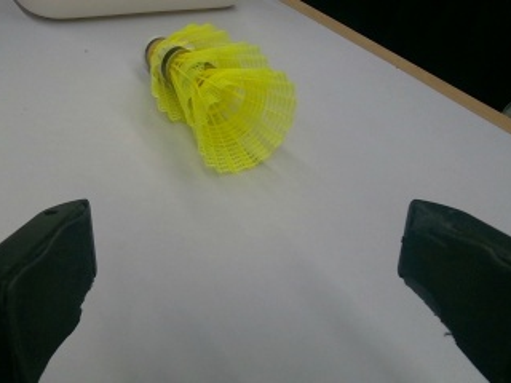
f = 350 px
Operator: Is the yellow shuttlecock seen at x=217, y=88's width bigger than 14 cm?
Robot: no
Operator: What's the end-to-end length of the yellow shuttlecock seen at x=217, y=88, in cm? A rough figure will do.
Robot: Roughly 10 cm.
